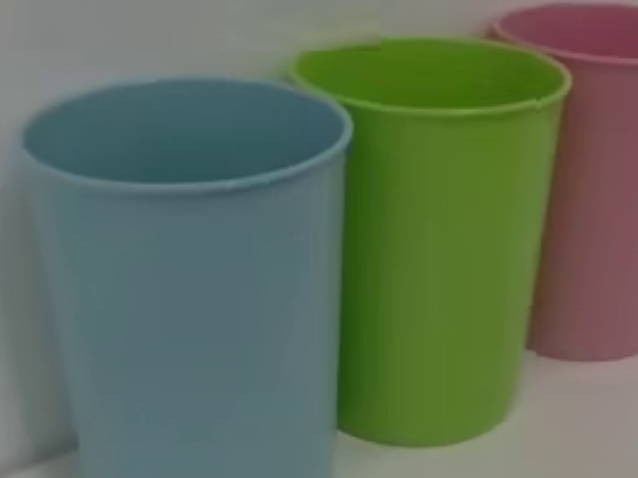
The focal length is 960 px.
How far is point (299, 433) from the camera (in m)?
0.519
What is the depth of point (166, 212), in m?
0.412
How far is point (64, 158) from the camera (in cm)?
50.6
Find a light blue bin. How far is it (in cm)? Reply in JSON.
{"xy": [195, 272], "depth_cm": 43.2}
